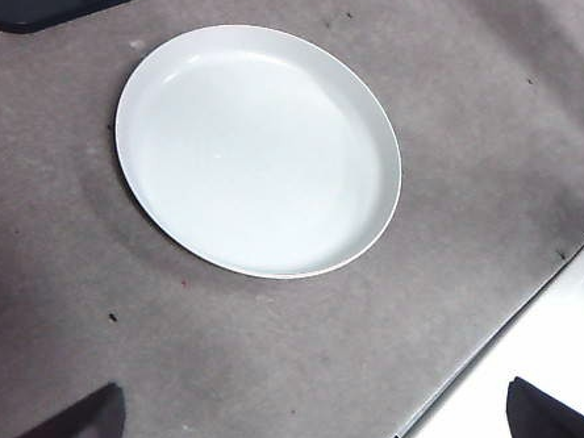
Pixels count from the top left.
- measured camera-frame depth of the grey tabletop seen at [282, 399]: 334 mm.
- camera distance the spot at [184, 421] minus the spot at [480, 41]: -200 mm.
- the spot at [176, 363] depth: 326 mm.
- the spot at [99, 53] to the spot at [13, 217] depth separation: 62 mm.
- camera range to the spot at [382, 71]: 465 mm.
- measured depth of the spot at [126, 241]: 348 mm.
